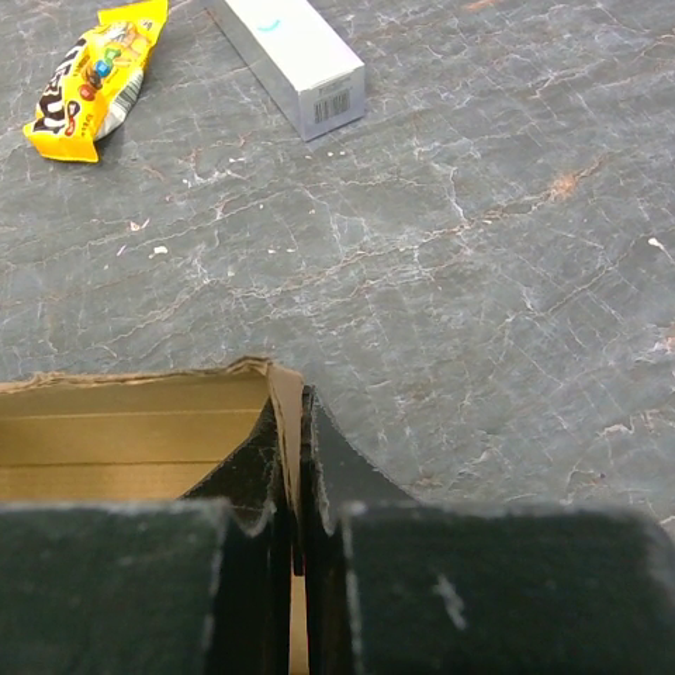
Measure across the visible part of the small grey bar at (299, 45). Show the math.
Actual span: about 5.6 cm
Opposite edges: (257, 77), (328, 24)
Apparent span = sqrt((328 - 257)^2 + (77 - 24)^2) = 89 px
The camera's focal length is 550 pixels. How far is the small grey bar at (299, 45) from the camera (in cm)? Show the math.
Depth = focal length * actual span / apparent span = 550 * 5.6 / 89 = 34.6 cm
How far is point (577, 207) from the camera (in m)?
0.300
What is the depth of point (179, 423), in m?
0.224
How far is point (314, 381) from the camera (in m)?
0.268
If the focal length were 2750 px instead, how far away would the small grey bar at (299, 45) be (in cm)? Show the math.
Depth = focal length * actual span / apparent span = 2750 * 5.6 / 89 = 173.0 cm
